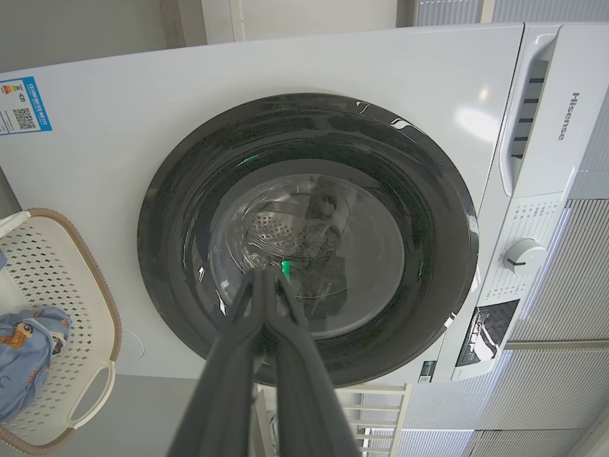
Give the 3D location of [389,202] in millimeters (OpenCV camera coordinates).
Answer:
(108, -32, 415)

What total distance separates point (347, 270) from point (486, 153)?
0.248 m

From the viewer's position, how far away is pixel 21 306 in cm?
44.3

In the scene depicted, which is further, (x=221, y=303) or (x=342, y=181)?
(x=221, y=303)

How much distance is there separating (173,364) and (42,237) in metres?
0.340

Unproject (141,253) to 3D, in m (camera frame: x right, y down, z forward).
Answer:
(-0.225, 0.036, 0.417)

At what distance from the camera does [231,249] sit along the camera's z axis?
0.497 m

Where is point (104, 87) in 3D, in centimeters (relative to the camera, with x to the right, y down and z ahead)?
(-23.1, -16.4, 33.5)

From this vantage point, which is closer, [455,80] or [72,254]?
[455,80]

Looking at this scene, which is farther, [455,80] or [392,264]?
[392,264]

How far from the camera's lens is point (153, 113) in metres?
0.349

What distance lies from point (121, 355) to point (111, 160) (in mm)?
419

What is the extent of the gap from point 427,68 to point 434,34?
0.102ft

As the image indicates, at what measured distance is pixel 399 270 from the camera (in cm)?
47.1

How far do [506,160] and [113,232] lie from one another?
52.8 centimetres

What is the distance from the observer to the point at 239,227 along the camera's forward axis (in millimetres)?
477

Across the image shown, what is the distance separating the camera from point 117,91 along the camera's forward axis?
1.106 ft

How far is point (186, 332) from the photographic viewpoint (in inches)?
19.00

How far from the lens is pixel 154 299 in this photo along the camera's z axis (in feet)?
1.483

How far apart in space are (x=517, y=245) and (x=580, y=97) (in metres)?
0.193

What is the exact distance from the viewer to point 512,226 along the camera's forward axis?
439mm
